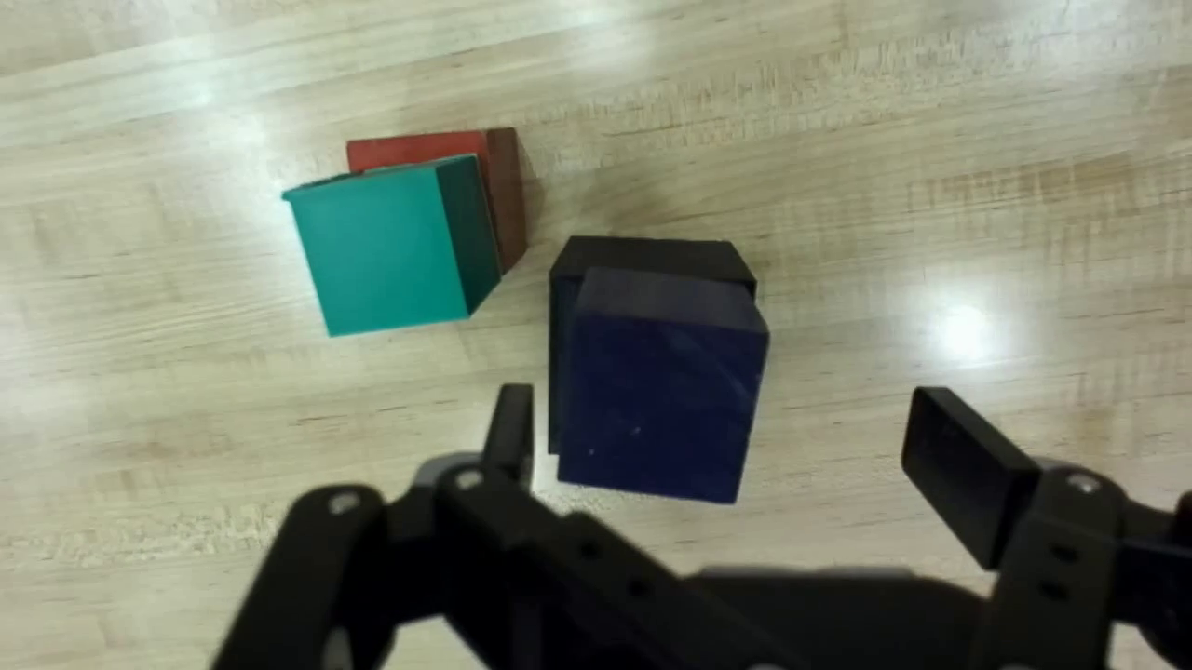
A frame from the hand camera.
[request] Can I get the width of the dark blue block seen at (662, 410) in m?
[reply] 0.049 metres
